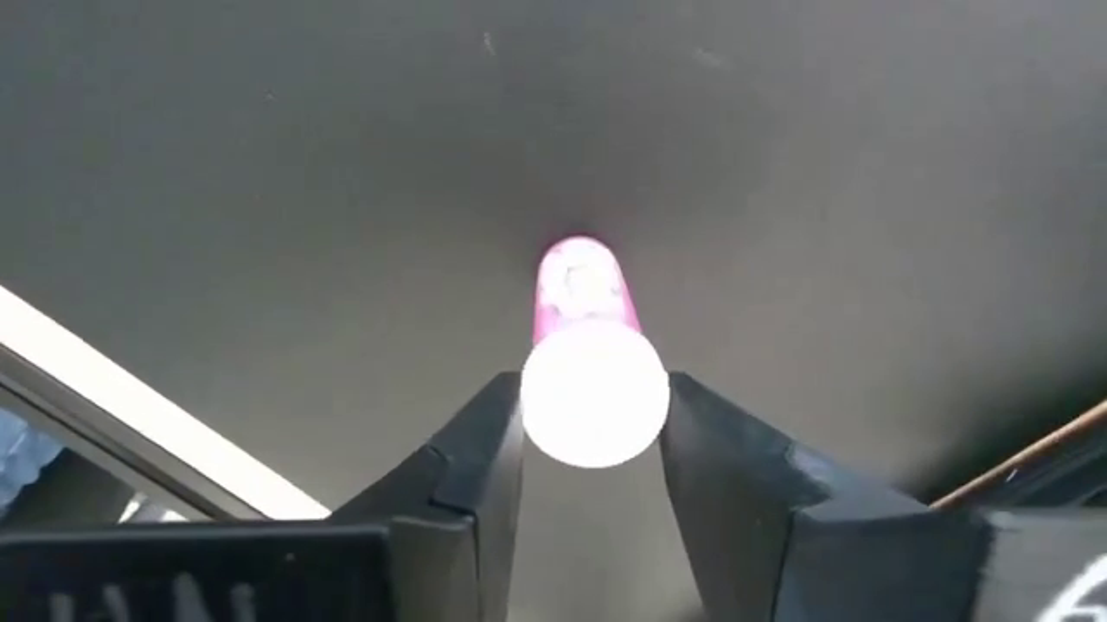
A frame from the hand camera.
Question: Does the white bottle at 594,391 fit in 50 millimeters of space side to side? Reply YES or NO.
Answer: YES.

